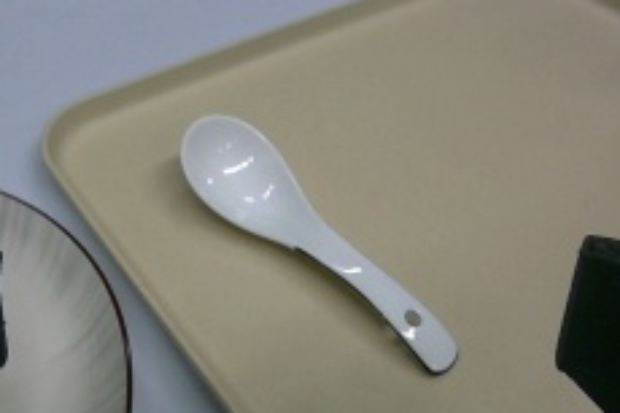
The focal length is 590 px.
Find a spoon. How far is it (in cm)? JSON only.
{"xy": [241, 176], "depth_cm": 24.5}
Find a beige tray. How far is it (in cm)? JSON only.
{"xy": [497, 114], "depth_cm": 30.7}
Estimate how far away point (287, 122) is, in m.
0.290
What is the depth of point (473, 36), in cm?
35.4
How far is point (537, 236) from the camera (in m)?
0.253
